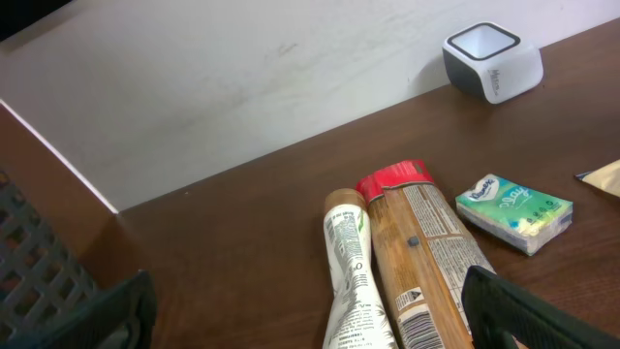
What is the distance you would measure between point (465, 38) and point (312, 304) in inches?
17.92

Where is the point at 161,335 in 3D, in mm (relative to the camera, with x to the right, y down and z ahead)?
(-166, 178, 345)

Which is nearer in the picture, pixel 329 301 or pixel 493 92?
pixel 329 301

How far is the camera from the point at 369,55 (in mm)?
553

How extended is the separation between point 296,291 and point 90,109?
0.556 metres

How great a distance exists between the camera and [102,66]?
56.0cm

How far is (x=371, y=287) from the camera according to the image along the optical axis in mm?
244

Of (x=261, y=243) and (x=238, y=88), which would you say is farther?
(x=238, y=88)

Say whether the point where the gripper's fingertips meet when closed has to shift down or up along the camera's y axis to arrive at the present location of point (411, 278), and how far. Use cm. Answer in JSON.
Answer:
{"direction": "down", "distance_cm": 4.5}

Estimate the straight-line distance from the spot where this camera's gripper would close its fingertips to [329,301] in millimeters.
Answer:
217

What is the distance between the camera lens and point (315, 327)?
0.277 metres

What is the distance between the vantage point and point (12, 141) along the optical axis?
58.6 centimetres

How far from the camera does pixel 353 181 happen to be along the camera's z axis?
44.3 centimetres

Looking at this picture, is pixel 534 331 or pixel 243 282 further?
pixel 243 282

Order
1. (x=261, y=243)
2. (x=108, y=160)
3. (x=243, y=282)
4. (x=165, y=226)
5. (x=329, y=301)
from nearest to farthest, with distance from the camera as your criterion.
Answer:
(x=329, y=301)
(x=243, y=282)
(x=261, y=243)
(x=165, y=226)
(x=108, y=160)

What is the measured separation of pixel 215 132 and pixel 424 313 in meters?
0.524

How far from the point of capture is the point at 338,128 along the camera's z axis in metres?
0.613

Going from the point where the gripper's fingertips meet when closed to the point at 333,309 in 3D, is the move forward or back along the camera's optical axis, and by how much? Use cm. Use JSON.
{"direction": "forward", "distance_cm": 15.5}

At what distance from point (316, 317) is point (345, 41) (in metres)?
0.445

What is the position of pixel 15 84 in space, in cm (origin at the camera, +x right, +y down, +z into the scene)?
(-54.8, -16.8, 57.8)

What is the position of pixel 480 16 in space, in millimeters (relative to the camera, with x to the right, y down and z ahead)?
(283, -265, 521)

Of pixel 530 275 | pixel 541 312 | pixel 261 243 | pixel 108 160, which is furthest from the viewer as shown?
pixel 108 160

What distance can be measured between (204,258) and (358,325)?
0.283 m

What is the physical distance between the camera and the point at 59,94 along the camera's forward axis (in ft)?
1.926

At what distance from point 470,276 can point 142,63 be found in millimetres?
625

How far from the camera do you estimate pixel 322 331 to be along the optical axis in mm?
271

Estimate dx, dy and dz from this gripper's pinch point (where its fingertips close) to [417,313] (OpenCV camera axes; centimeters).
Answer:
(7.4, 6.2, 12.1)
